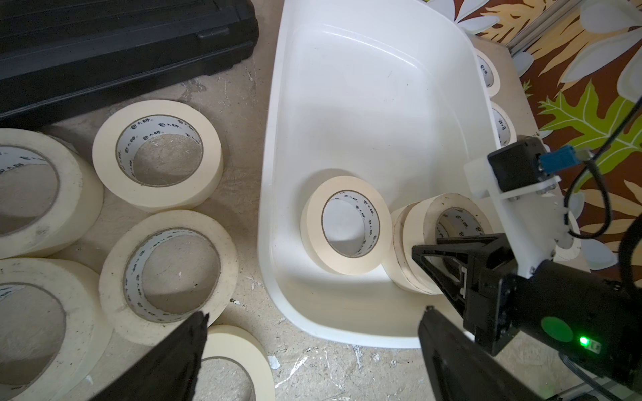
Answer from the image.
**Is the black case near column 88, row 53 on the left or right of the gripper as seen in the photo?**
left

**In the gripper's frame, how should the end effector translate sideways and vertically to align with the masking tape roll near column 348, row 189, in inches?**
1.5 inches to the right, 1.4 inches down

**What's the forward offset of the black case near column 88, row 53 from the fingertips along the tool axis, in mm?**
180 millimetres

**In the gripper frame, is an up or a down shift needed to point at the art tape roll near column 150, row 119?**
up

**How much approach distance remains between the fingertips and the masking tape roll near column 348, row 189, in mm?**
203 millimetres

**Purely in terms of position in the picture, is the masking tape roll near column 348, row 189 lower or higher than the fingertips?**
higher

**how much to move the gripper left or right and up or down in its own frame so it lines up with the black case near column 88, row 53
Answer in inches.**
8.5 inches to the left, 4.2 inches up

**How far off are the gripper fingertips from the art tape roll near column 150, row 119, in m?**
0.273 metres

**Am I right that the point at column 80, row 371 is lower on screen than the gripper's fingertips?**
yes

